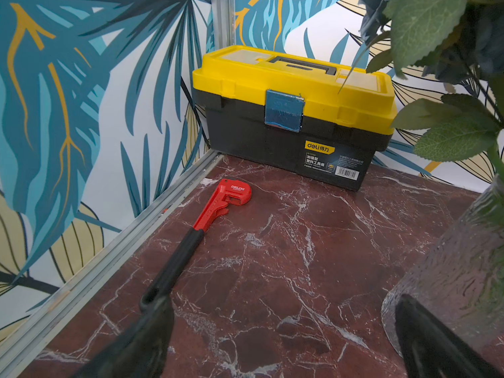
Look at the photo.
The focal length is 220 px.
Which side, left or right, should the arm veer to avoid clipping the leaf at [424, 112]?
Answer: left
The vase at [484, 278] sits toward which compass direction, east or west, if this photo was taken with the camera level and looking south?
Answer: west
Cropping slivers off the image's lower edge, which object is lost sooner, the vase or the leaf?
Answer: the vase
